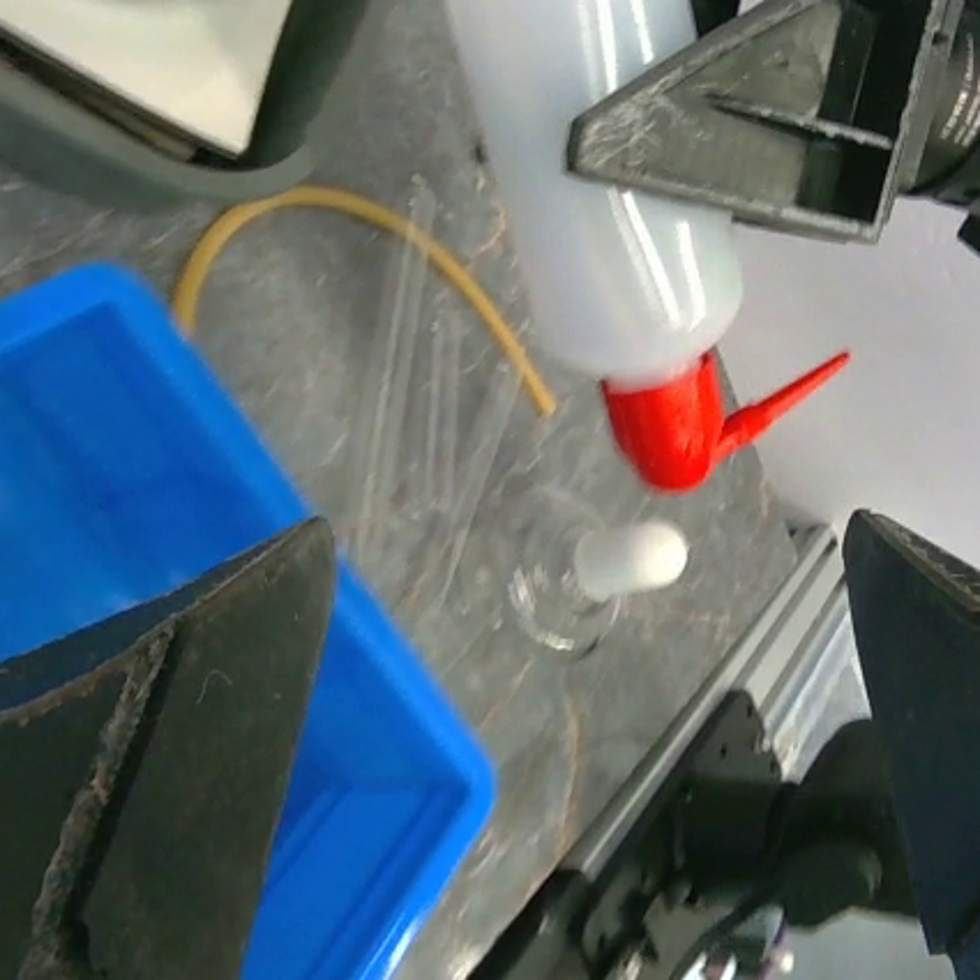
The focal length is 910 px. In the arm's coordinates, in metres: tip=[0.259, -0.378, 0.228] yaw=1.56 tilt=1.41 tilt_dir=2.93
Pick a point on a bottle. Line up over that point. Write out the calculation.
Bottle: pixel (568, 12)
Going straight down, the gripper lands at: (54, 685)
Error right in the image ≈ -0.004 m
Error up in the image ≈ 0.123 m
Image right, in the arm's axes = (cos(yaw), sin(yaw)) = (cos(1.56), sin(1.56)) = (0.011, 1.000)
Image up, in the arm's axes = (-sin(yaw), cos(yaw)) = (-1.000, 0.011)
Move = error right · image right + error up · image up = -0.004 · (0.011, 1.000) + 0.123 · (-1.000, 0.011) = (-0.123, -0.003) m
Goal = tip + move = (0.259, -0.378) + (-0.123, -0.003) = (0.136, -0.381) m
Length of the move = √((-0.123)² + (-0.003)²) = 0.123 m
Already lined up (within 0.02 m)? 0.123 ≥ 0.02, so no
